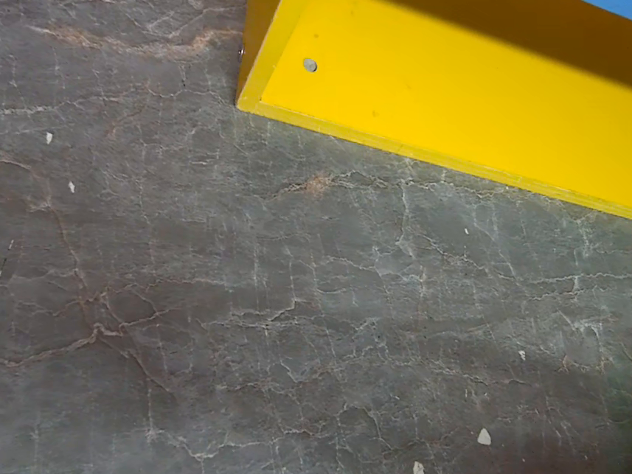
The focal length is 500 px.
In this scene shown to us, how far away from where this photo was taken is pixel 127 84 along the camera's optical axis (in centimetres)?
28.3

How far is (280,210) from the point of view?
0.972ft

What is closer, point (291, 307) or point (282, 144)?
point (291, 307)

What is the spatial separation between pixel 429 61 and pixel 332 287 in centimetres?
17.6

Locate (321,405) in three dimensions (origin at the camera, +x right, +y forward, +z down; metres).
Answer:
(0.001, 0.267, 0.084)

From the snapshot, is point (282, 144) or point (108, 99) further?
point (282, 144)

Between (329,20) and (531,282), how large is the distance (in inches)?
8.40

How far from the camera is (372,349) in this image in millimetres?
291

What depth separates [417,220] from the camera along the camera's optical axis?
33.5cm

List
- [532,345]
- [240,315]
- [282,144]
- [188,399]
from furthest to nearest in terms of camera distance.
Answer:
[532,345]
[282,144]
[240,315]
[188,399]

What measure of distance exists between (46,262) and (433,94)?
0.882ft

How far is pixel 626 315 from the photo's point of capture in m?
0.383

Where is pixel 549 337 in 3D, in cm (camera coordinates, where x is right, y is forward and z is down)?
(14.8, 34.8, 6.2)

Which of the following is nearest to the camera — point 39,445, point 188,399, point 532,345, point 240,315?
point 39,445

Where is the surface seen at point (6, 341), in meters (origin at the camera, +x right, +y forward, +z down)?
(-0.144, 0.213, 0.045)

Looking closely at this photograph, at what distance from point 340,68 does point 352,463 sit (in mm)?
225

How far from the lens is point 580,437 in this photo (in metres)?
0.330

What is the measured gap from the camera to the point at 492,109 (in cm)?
38.0

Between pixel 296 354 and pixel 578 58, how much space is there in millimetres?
337

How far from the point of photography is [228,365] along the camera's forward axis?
25.3cm

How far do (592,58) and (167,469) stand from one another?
437mm

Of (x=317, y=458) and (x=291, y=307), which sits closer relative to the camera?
(x=317, y=458)

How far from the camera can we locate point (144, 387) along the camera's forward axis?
0.232 meters
